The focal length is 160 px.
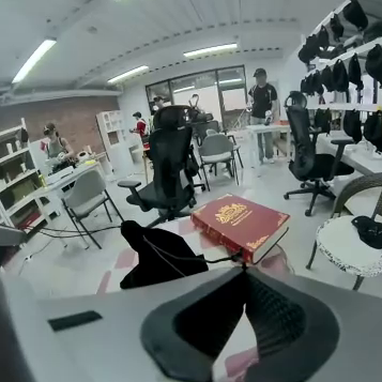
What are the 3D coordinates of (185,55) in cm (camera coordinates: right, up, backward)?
(-33.3, 302.5, -310.8)

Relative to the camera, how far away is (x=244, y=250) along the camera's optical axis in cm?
34.9

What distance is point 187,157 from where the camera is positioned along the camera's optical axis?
4.980ft

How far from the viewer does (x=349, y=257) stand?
0.422 metres

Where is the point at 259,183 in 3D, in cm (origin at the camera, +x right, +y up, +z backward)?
(96.9, 11.0, -216.5)

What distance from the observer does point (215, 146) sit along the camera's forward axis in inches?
79.34

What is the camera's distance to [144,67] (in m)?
3.509

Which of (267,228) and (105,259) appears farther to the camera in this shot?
(105,259)

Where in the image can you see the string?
(204, 262)

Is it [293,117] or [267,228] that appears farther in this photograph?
[293,117]

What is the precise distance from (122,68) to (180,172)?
4223mm

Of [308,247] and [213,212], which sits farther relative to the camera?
[308,247]

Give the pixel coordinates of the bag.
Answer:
[157,253]

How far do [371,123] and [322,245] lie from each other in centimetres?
80.3

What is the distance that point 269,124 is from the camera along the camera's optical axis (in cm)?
229.5

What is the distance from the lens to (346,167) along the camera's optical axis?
0.987 metres

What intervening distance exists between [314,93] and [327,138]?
635 millimetres

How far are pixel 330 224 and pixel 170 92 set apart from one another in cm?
507.7

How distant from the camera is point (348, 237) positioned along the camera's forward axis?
494 millimetres
